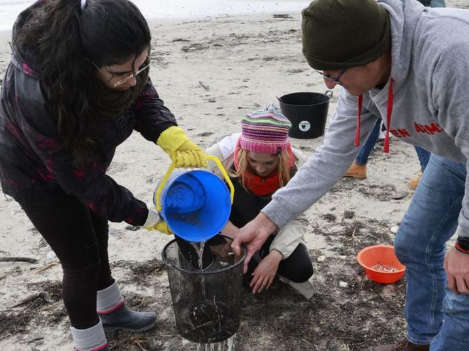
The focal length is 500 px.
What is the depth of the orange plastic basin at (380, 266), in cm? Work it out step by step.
Edge pixels: (359, 265), (404, 265)
Physical span ≈ 27.6 cm
Apparent span = 404 − 359 = 45 px
Depth = focal length × physical span ÷ apparent span = 500 × 27.6 ÷ 45 = 306.7 cm
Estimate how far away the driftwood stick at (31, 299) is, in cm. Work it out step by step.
Edge pixels: (8, 307), (48, 299)
Physical span ≈ 24.4 cm
Apparent span = √((48 − 8)² + (307 − 299)²) = 41 px
Depth = focal length × physical span ÷ apparent span = 500 × 24.4 ÷ 41 = 297.6 cm
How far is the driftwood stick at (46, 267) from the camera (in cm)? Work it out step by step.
Edge pixels: (35, 272), (59, 261)
Physical span ≈ 16.8 cm
Apparent span = √((59 − 35)² + (272 − 261)²) = 26 px
Depth = focal length × physical span ÷ apparent span = 500 × 16.8 ÷ 26 = 323.1 cm
